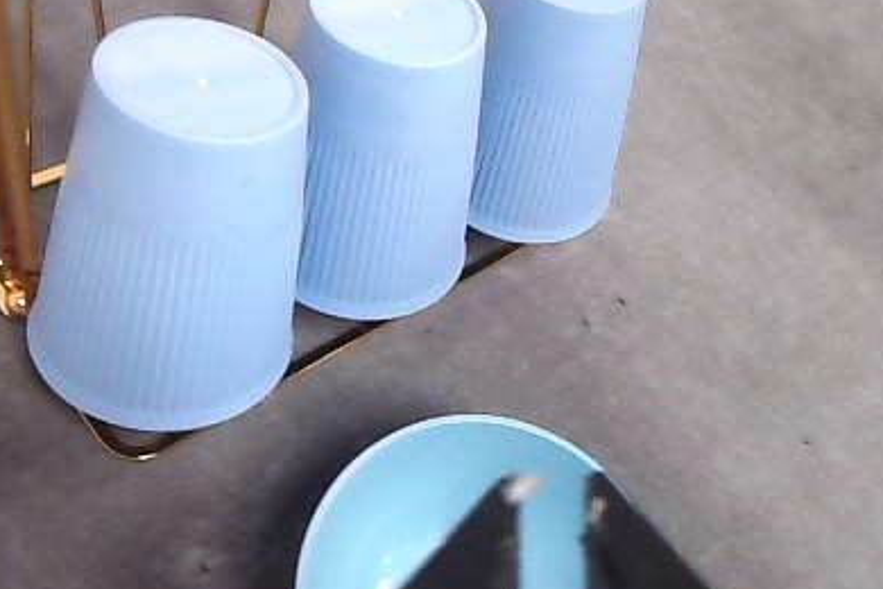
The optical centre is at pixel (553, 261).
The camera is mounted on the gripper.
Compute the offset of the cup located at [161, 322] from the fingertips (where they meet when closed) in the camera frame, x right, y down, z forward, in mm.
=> (-115, -12, 178)
